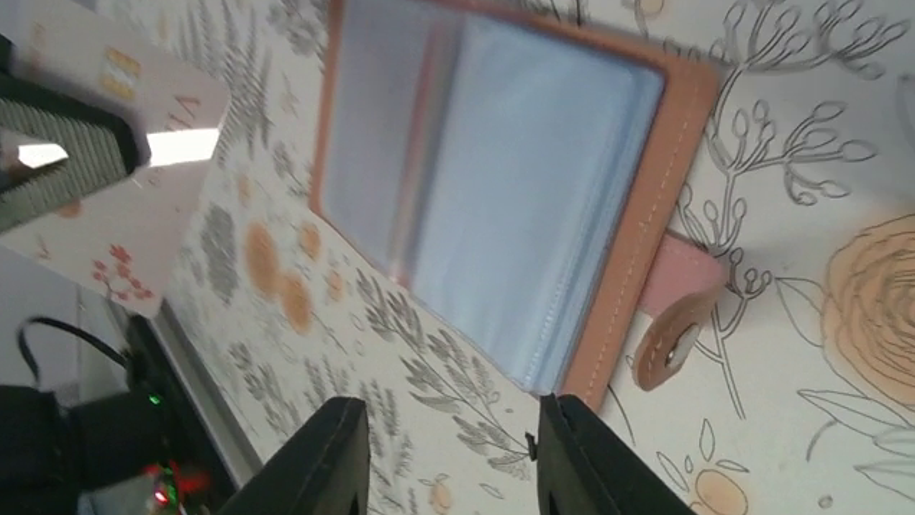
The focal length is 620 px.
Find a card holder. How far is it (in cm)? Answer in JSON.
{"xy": [489, 189], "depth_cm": 19.2}
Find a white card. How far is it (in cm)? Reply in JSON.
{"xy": [108, 239], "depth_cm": 17.5}
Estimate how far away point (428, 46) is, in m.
0.208
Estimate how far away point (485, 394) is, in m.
0.210
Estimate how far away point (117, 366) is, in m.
0.583
